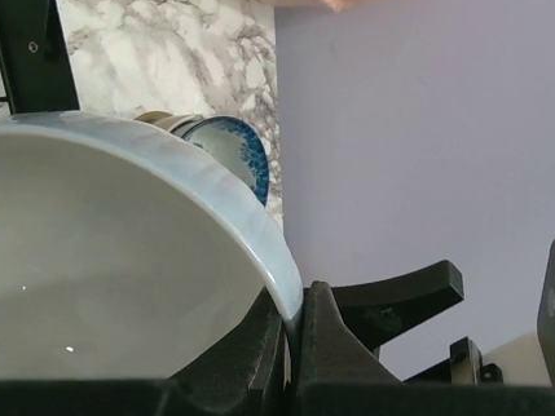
(1) Could you estimate how far the point at [448, 114] is from the camera?
Solution: approximately 681 millimetres
(2) Could you estimate how far the point at [300, 266] is from the camera?
Solution: approximately 795 millimetres
(3) Could you estimate how far the point at [118, 279] is from the camera?
Solution: approximately 158 millimetres
(4) Could you estimate how far the point at [16, 213] is from the camera?
Solution: approximately 140 millimetres
(5) Could you estimate how far the point at [252, 390] is from the camera?
Solution: approximately 72 millimetres
(6) Could you estimate how far the point at [507, 116] is from the camera?
Solution: approximately 651 millimetres
